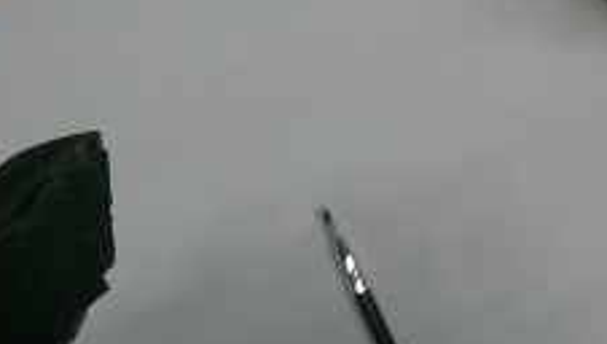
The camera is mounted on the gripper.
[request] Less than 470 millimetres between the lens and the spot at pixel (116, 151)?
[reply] yes
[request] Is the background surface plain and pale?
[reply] Yes, it's plain light grey.
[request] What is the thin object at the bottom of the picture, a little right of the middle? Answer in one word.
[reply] Paintbrush
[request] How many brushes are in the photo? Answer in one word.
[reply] One
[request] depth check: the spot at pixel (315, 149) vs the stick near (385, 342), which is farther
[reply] the spot at pixel (315, 149)
